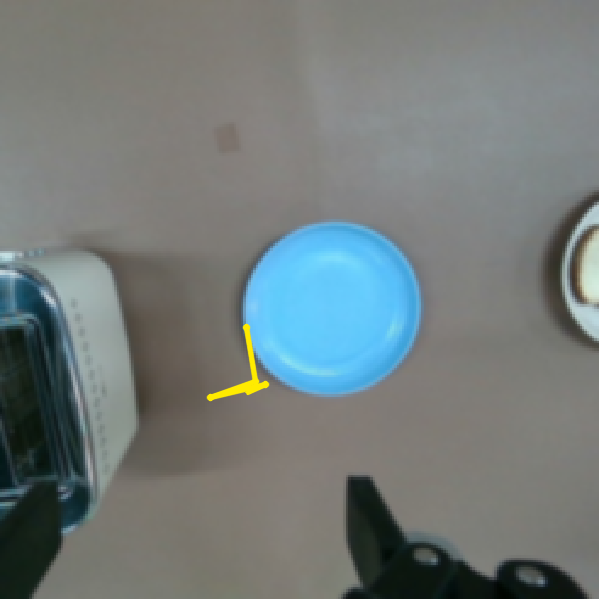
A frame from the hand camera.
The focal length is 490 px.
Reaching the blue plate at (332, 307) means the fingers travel 12.0 centimeters to the right, 2.4 centimeters up and 40.0 centimeters forward.
